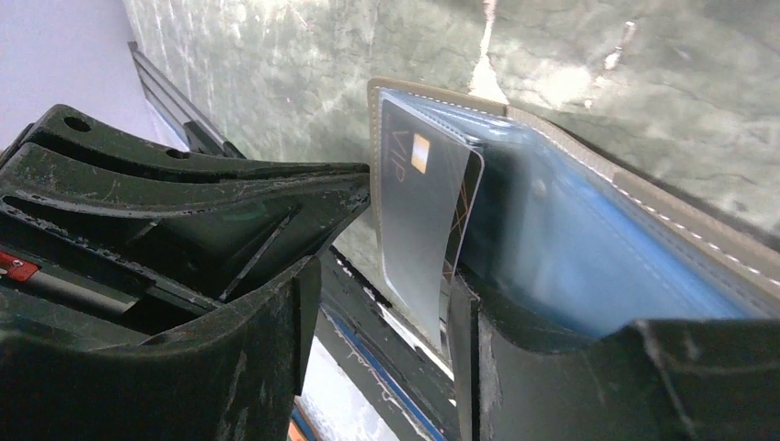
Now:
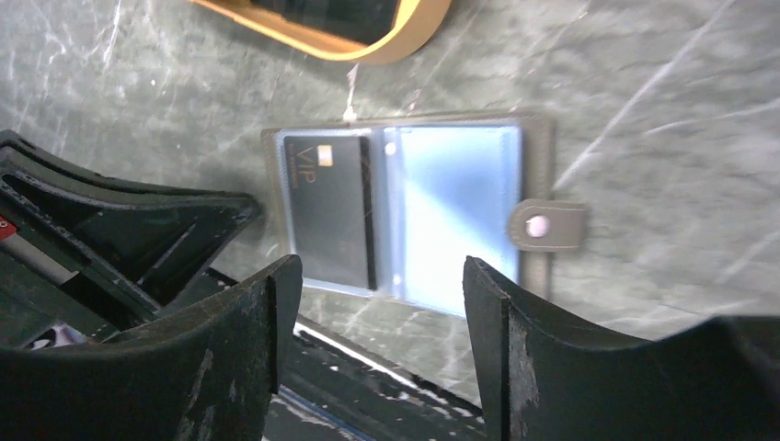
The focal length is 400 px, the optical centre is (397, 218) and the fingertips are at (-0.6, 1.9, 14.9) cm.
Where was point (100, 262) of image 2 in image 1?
[166, 282]
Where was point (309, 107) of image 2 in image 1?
[422, 56]
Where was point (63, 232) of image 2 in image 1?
[107, 255]
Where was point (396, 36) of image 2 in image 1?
out of view
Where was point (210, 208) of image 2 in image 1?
[306, 194]
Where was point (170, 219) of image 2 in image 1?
[257, 212]
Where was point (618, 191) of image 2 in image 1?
out of view
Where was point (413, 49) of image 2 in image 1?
out of view
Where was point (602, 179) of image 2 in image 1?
out of view
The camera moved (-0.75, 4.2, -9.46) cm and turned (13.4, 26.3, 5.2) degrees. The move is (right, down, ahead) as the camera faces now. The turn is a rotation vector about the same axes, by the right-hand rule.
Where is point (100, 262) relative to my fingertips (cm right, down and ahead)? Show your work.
Match in image 1: (166, 282)
Lens distortion: small
Without the rotation = (166, 282) rotated by (-13.4, -26.3, -5.2) degrees = (-240, 507)
Parallax in x = -240 − 100 = -340 px
Pixels from centre = -240 − 397 = -637 px
Depth = (focal length × move right − pixels from centre × move ahead) ÷ parallax = (400 × (-0.75) − (-637) × (-9.46)) ÷ (-340) = (-300 − 6026.02) ÷ (-340) = -6326.02 ÷ (-340) = 18.6 cm
Right of the camera ≈ -14.0 cm
Down from the camera ≈ 2.1 cm
From the fingertips = (right, down, depth) − fingertips = (-14.0, 2.1, 18.6) − (-0.6, 1.9, 14.9) = (-13.4, 0.2, 3.7) cm
Would closing now pinch that exact spot? no
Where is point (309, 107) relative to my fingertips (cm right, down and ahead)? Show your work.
Match in image 1: (422, 56)
Lens distortion: small
Without the rotation = (422, 56) rotated by (-13.4, -26.3, -5.2) degrees = (222, 156)
Parallax in x = 222 − 309 = -87 px
Pixels from centre = 222 − 397 = -175 px
Depth = (focal length × move right − pixels from centre × move ahead) ÷ parallax = (400 × (-0.75) − (-175) × (-9.46)) ÷ (-87) = (-300 − 1655.5) ÷ (-87) = -1955.5 ÷ (-87) = 22.5 cm
Right of the camera = (x − centre x) × depth ÷ focal length = (309 − 397) × 22.5 ÷ 400 = -5.0 cm
Down from the camera = (y − centre y) × depth ÷ focal length = (107 − 218) × 22.5 ÷ 400 = -6.2 cm
From the fingertips = (right, down, depth) − fingertips = (-5.0, -6.2, 22.5) − (-0.6, 1.9, 14.9) = (-4.4, -8.1, 7.6) cm
Would closing now pinch that exact spot? no
